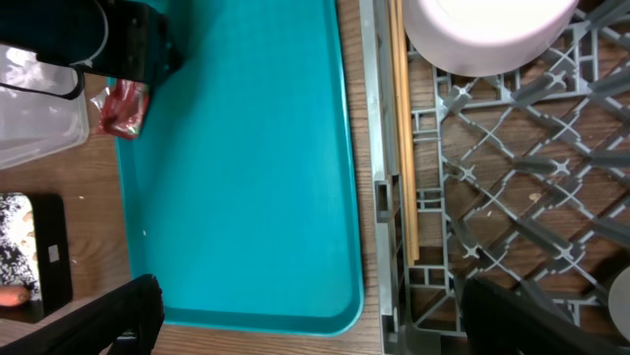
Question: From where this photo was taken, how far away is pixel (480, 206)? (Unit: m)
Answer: 0.285 meters

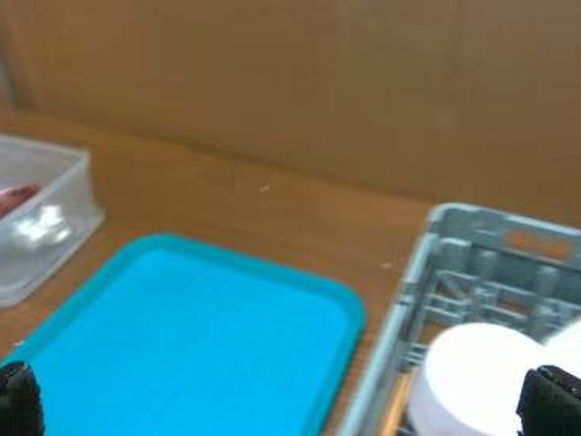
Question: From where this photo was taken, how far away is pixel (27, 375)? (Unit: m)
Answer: 0.091 meters

